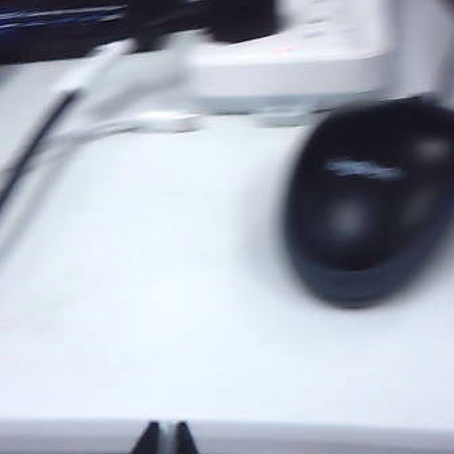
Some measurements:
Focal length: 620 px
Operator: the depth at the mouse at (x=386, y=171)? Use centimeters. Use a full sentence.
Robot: The camera sees the mouse at (x=386, y=171) at a depth of 18.5cm.
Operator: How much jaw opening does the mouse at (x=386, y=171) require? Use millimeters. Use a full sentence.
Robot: The real-world width of the mouse at (x=386, y=171) is close to 51mm.
